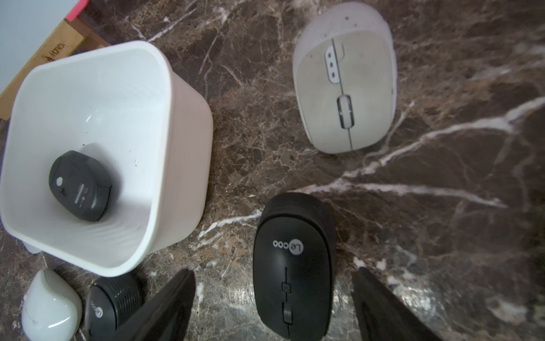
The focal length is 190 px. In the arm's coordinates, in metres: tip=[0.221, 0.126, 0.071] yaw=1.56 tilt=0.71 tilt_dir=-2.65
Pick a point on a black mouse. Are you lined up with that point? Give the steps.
Black mouse: pixel (296, 240)
Spot straight below the gripper: (290, 261)
Offset right in the picture: about 0.005 m
Offset up in the picture: about 0.013 m
Picture right, in the arm's axes = (cos(yaw), sin(yaw)) = (cos(1.56), sin(1.56)) = (0.011, 1.000)
Picture up, in the arm's axes = (-sin(yaw), cos(yaw)) = (-1.000, 0.011)
Move = offset right * picture right + offset up * picture up = 0.005 * (0.011, 1.000) + 0.013 * (-1.000, 0.011) = (-0.013, 0.005) m
Goal = tip + move = (0.221, 0.126) + (-0.013, 0.005) = (0.208, 0.131) m
Distance to move = sqrt((-0.013)^2 + 0.005^2) = 0.014 m
Lined up (within 0.02 m)? 0.014 < 0.02, so yes
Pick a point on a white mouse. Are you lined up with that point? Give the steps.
White mouse: pixel (345, 65)
Spot straight below the gripper: (290, 261)
Offset right in the picture: about 0.040 m
Offset up in the picture: about 0.112 m
Picture right, in the arm's axes = (cos(yaw), sin(yaw)) = (cos(1.56), sin(1.56)) = (0.011, 1.000)
Picture up, in the arm's axes = (-sin(yaw), cos(yaw)) = (-1.000, 0.011)
Move = offset right * picture right + offset up * picture up = 0.040 * (0.011, 1.000) + 0.112 * (-1.000, 0.011) = (-0.112, 0.041) m
Goal = tip + move = (0.221, 0.126) + (-0.112, 0.041) = (0.109, 0.167) m
Distance to move = sqrt((-0.112)^2 + 0.041^2) = 0.119 m
Lined up (within 0.02 m)? 0.119 >= 0.02, so no
